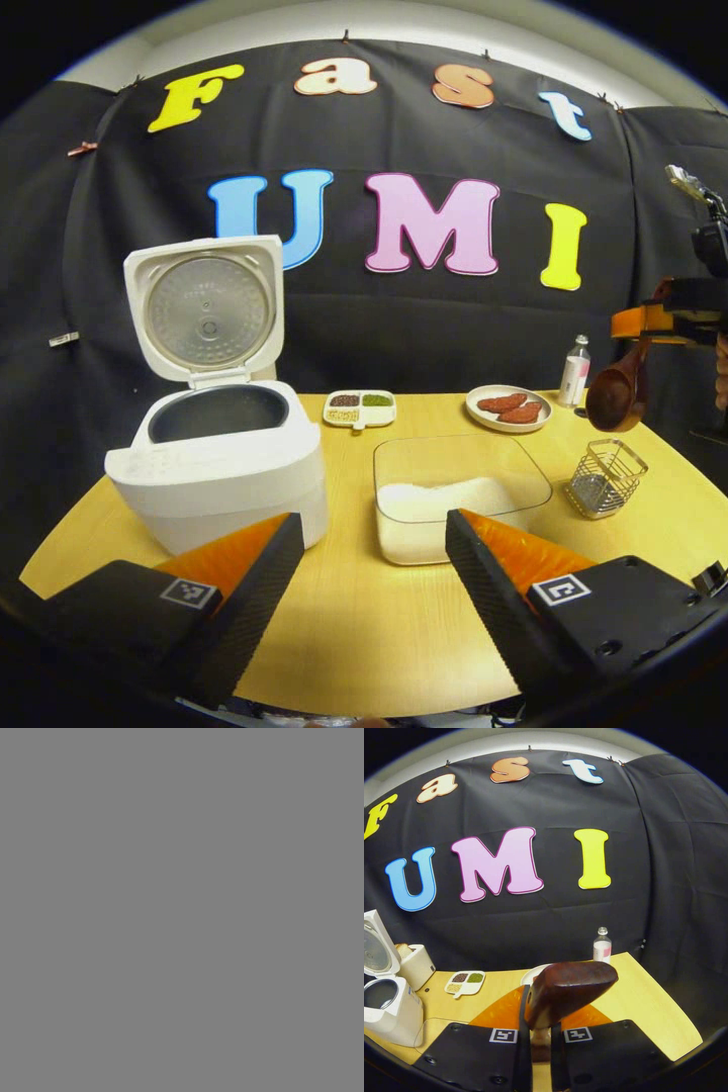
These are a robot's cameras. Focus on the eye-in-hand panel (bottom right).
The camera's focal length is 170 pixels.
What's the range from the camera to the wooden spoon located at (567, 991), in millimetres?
I'd estimate 55 millimetres.
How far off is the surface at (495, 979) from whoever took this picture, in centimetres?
I'd estimate 56.8 centimetres.
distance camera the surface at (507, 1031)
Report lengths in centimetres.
Somewhere near 6.3 centimetres.
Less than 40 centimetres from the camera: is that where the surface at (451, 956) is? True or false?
False
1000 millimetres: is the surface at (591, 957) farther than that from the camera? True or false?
False
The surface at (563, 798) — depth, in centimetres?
I'd estimate 58.0 centimetres.
